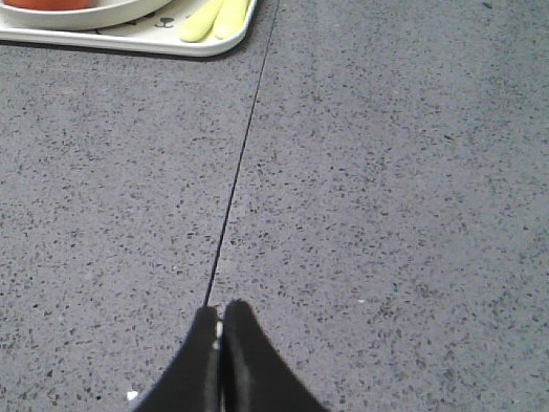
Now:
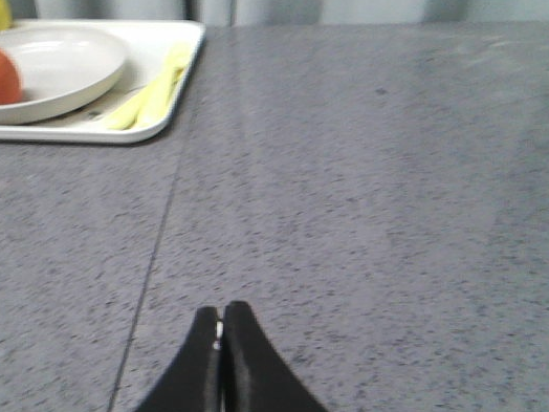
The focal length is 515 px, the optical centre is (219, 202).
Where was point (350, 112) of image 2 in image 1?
[450, 30]
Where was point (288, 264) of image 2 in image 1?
[376, 207]
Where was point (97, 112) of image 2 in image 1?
[170, 18]
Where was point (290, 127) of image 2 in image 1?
[381, 45]
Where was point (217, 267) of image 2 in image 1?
[299, 205]
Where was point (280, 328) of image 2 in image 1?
[366, 277]
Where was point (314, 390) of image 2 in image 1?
[401, 344]
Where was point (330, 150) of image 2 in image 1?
[426, 76]
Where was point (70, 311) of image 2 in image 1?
[153, 240]
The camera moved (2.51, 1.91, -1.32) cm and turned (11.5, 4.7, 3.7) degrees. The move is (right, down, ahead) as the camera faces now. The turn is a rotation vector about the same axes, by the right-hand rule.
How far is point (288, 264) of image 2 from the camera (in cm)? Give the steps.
Same point in image 1: (376, 207)
Lens distortion: small
Without the rotation = (376, 207) rotated by (-11.5, -4.7, -3.7) degrees = (337, 302)
Disparity in x = 337 - 288 = 49 px
Pixels from centre = 337 - 219 = 118 px
Depth = (focal length * move right - pixels from centre * move ahead) / disparity = (515 * 2.51 - 118 * (-1.32)) / 49 = (1292.65 - (-155.76)) / 49 = 1448.41 / 49 = 29.6 cm
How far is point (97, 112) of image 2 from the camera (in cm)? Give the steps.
Same point in image 1: (170, 18)
Lens distortion: small
Without the rotation = (170, 18) rotated by (-11.5, -4.7, -3.7) degrees = (122, 131)
Disparity in x = 122 - 97 = 25 px
Pixels from centre = 122 - 219 = -97 px
Depth = (focal length * move right - pixels from centre * move ahead) / disparity = (515 * 2.51 - (-97) * (-1.32)) / 25 = (1292.65 - 128.04) / 25 = 1164.61 / 25 = 46.6 cm
